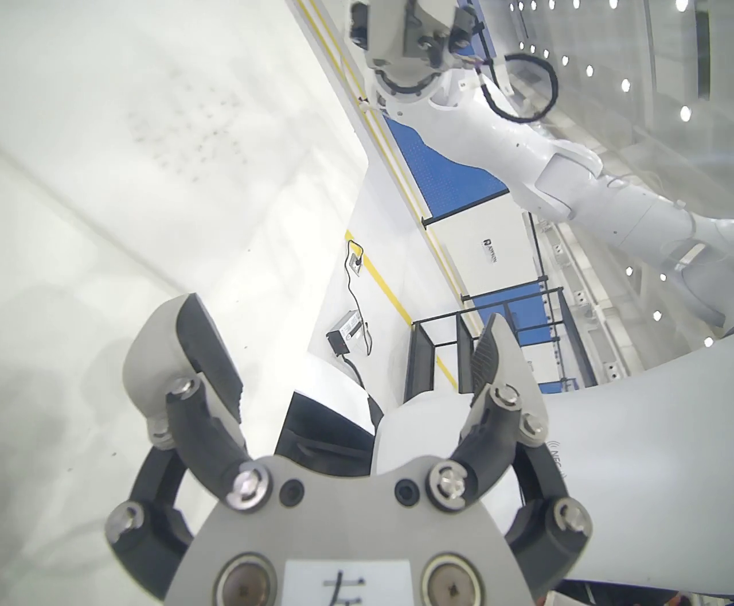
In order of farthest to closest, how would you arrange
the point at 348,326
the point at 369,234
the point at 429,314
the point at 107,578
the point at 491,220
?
the point at 491,220 → the point at 429,314 → the point at 369,234 → the point at 348,326 → the point at 107,578

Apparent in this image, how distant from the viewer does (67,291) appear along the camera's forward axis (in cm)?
14.1

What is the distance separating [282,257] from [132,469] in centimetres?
21.6

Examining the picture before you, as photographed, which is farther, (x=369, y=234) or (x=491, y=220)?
(x=491, y=220)

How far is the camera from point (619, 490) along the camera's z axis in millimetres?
249

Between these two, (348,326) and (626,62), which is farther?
(626,62)

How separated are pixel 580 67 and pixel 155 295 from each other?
766.7 cm

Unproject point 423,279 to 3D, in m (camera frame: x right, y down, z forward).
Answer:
(0.771, -0.300, 3.190)

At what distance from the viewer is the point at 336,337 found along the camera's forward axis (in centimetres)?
148.7

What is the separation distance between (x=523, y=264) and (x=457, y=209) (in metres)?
1.367

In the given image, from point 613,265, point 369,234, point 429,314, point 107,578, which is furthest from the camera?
point 613,265

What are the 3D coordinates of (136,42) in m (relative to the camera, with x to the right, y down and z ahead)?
(-0.175, -0.208, 0.193)

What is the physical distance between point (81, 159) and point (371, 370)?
5.646 ft

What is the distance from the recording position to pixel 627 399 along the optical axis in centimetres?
30.1

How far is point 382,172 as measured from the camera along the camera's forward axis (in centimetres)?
285.3

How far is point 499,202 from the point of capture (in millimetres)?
3313

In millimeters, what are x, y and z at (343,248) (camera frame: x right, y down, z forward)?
(-92, -376, 1823)

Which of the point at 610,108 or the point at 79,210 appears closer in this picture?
the point at 79,210

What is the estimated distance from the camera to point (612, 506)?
0.809 feet

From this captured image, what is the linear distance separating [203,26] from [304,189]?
7.49 inches

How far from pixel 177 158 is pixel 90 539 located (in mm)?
252

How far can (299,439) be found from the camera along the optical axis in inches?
28.75

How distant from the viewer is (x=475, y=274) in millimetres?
4256
